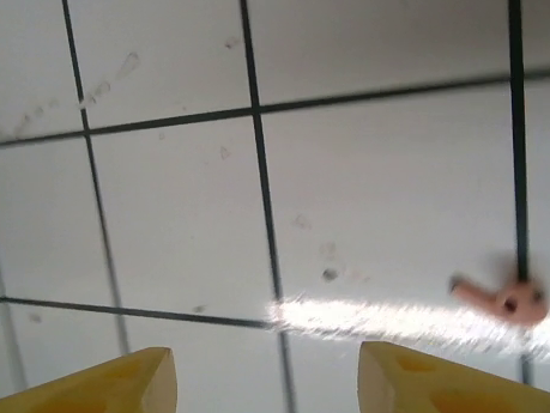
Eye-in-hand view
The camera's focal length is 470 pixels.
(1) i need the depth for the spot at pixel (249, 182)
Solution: 21.3 cm
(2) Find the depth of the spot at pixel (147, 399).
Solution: 7.4 cm
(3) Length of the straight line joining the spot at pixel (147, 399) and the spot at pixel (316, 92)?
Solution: 14.5 cm
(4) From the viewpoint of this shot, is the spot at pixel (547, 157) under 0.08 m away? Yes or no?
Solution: no
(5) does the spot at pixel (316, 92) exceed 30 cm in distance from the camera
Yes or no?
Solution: no
